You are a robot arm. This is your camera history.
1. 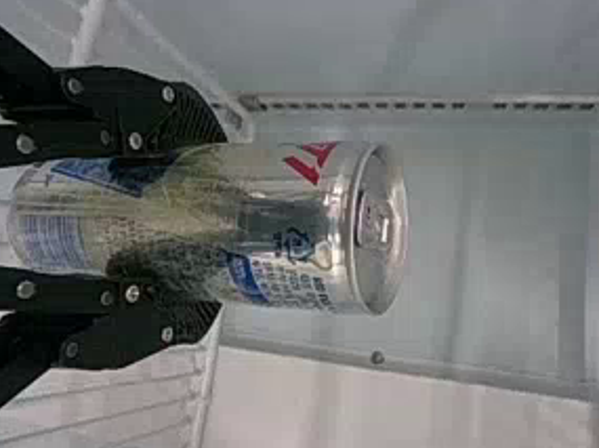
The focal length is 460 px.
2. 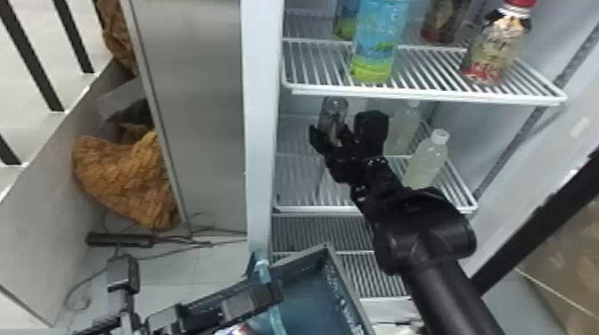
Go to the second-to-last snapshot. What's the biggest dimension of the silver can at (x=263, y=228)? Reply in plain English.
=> Somewhere around 13.9 cm.
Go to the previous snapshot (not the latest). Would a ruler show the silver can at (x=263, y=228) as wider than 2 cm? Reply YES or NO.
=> YES.
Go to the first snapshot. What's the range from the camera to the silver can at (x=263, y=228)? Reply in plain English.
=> The silver can at (x=263, y=228) sits about 13.0 cm away.
